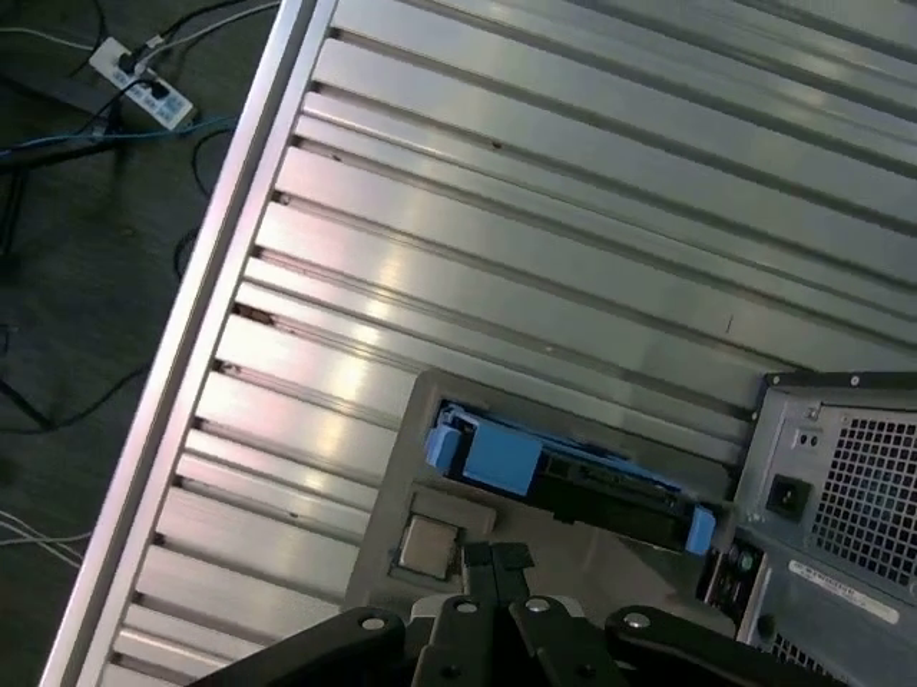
**Question:** Judging from the image, how far is the chip @ (x=427, y=543) from the disk @ (x=573, y=473)?
**Answer:** Approx. 165mm

**Question:** Could a parallel gripper set to 21mm close around the chip @ (x=427, y=543)?
**Answer:** No

**Question:** The chip @ (x=427, y=543) or the disk @ (x=573, y=473): which one is nearer the camera?
**Answer:** The disk

